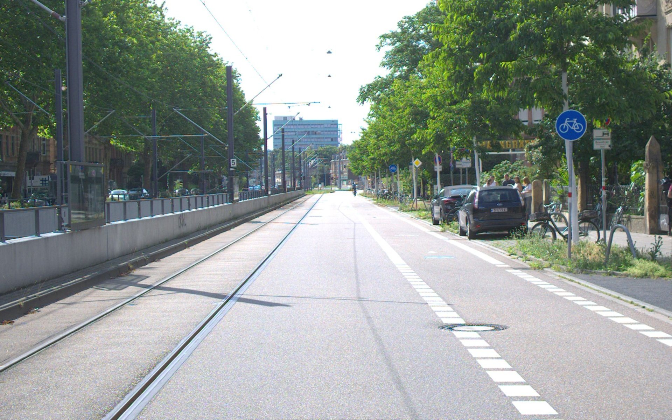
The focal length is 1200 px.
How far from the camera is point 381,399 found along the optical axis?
8740 mm

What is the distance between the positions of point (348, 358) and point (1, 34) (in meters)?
49.8

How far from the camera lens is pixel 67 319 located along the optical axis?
14.4 m

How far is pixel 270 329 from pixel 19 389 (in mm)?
4166

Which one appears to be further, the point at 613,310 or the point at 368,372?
the point at 613,310

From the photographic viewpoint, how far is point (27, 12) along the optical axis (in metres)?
57.4

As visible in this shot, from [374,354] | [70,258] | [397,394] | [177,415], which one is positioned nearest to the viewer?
[177,415]

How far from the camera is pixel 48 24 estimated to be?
58.8 metres

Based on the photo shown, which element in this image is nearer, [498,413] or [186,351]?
[498,413]

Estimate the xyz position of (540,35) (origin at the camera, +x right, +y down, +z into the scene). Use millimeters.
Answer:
(4142, -3379, 23998)

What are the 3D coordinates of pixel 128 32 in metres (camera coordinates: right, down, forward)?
(-13.20, -11.06, 77.15)

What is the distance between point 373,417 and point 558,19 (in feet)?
58.2

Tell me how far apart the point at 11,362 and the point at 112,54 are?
220ft

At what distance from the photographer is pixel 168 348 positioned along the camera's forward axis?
1150 cm

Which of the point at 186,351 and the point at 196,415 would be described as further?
the point at 186,351

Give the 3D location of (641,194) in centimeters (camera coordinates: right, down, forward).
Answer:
(895, -34, 3490)

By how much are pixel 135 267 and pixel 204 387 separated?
44.7 feet

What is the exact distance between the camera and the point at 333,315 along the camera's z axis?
1457cm

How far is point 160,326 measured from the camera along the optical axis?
521 inches

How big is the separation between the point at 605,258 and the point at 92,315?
10807mm

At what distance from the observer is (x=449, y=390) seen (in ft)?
30.2

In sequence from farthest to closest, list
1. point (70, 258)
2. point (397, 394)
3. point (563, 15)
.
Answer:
point (563, 15) > point (70, 258) > point (397, 394)

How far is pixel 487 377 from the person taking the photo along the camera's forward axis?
9679 millimetres
